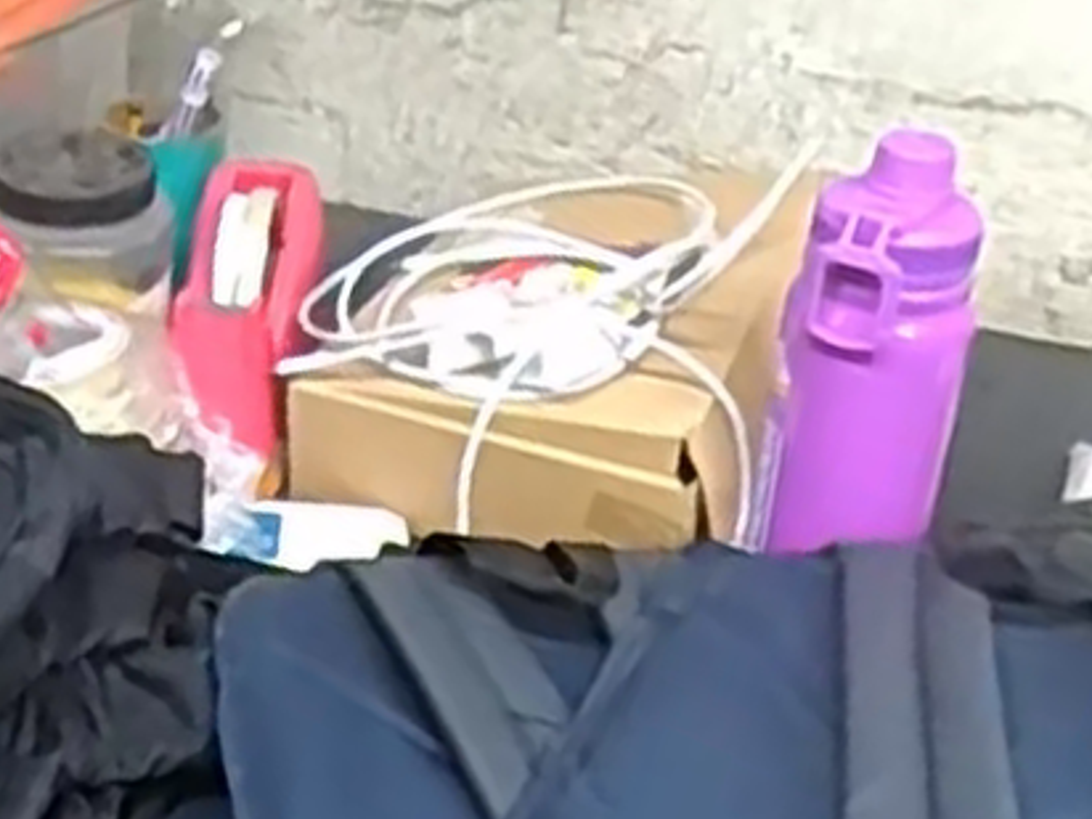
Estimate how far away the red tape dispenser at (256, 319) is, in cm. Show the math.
Edges: (291, 163), (232, 442)
Real size ≈ 14.9 cm
Size in pixels = √((291 - 232)² + (442 - 163)²) = 285 px
Focal length ≈ 1860 px
Depth = focal length × real size / size in pixels = 1860 × 14.9 / 285 = 97.2 cm
